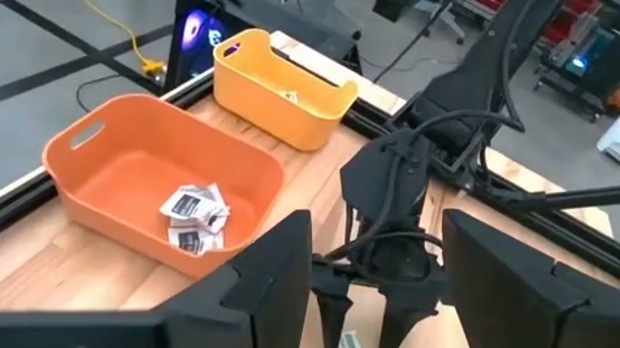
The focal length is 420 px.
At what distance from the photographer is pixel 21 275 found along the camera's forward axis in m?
0.38

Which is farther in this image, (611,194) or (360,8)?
(360,8)

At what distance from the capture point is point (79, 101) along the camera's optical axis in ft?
5.62

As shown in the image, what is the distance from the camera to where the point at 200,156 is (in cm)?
49.6

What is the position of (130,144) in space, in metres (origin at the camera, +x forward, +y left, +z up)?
(0.492, 0.203, 0.034)

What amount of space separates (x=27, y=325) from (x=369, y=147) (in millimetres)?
296

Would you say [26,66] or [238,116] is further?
[26,66]

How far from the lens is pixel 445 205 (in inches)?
24.98

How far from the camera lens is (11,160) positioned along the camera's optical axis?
4.700ft

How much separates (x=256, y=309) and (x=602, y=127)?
4.23 meters

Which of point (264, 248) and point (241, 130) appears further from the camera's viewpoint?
point (241, 130)

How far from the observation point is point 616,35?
3.16 meters

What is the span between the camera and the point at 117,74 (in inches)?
74.62

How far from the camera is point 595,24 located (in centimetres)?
327.2

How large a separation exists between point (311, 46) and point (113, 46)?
1.25 m

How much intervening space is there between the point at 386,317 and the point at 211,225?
20.7 cm

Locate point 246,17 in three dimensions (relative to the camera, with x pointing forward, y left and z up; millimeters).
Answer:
(1217, 182, 454)

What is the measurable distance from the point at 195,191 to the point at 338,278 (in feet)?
0.66

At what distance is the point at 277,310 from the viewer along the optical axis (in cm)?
7.2

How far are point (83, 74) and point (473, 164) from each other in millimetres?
1725

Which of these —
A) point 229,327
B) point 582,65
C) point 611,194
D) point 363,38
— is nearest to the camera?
point 229,327

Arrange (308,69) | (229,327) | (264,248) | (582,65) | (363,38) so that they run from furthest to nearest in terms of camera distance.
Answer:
1. (582,65)
2. (363,38)
3. (308,69)
4. (264,248)
5. (229,327)

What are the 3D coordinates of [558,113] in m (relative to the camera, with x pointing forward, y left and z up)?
(3.287, -2.044, 0.496)
